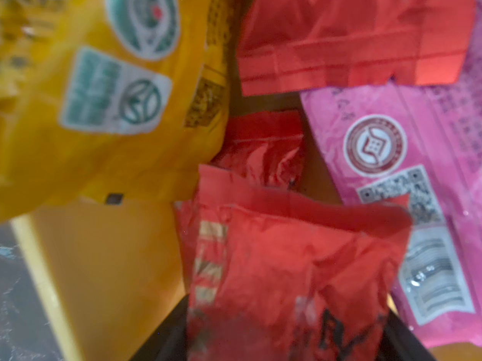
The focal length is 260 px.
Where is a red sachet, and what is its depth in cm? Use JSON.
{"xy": [261, 151], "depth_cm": 8.8}
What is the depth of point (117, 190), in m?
0.065
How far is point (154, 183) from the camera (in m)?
0.073
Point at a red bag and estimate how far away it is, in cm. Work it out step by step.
Position in the image: (361, 13)
Edges: (247, 14), (473, 14)
Apparent span = 473 - 247 = 226 px
Physical span ≈ 5.0 cm
Depth = focal length * physical span / apparent span = 260 * 5.0 / 226 = 5.8 cm
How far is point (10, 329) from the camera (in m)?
0.197
